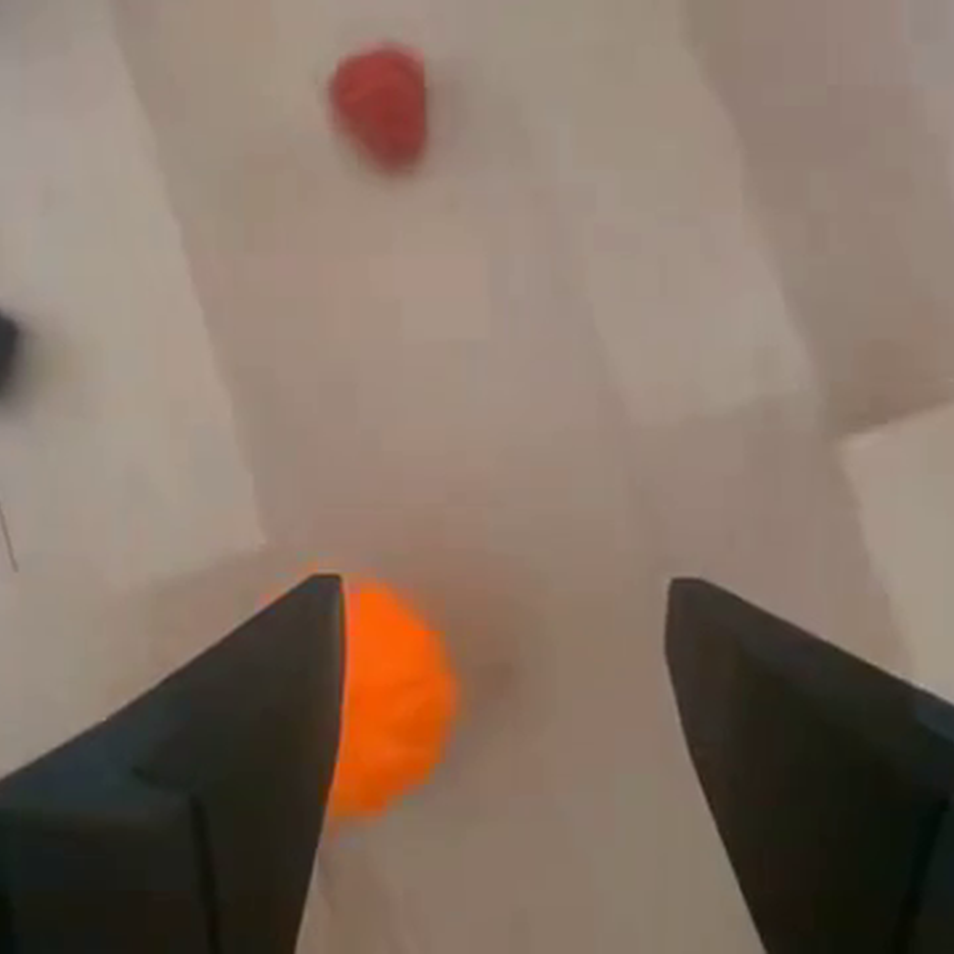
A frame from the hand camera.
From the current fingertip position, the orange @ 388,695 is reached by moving 2.2 centimeters left, 5.1 centimeters down and 5.7 centimeters forward.
